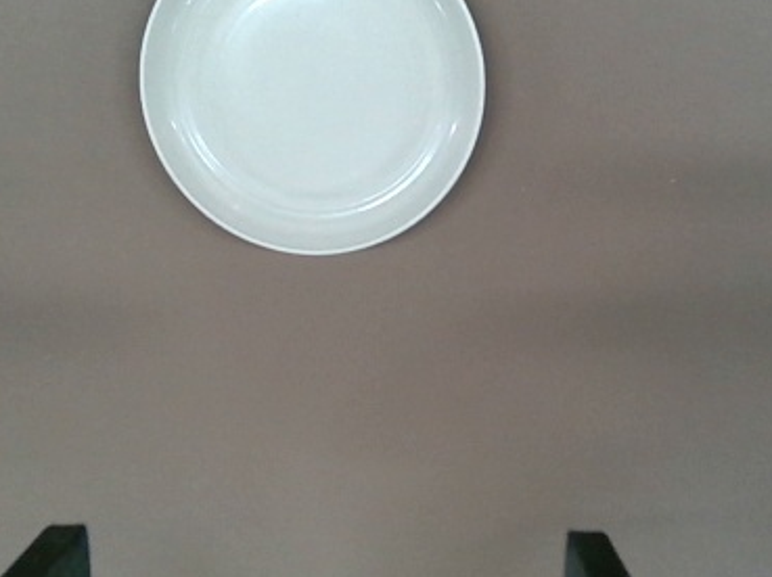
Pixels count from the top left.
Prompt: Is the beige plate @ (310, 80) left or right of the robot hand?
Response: Left.

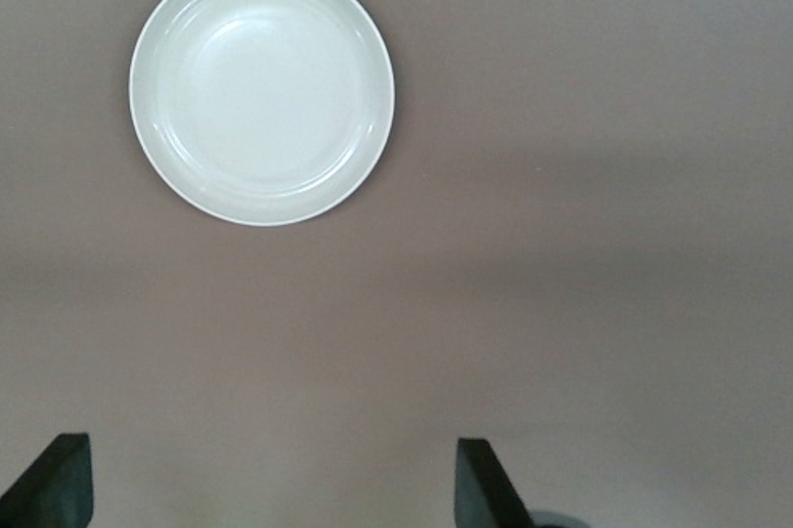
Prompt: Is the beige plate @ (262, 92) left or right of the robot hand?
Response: Left.

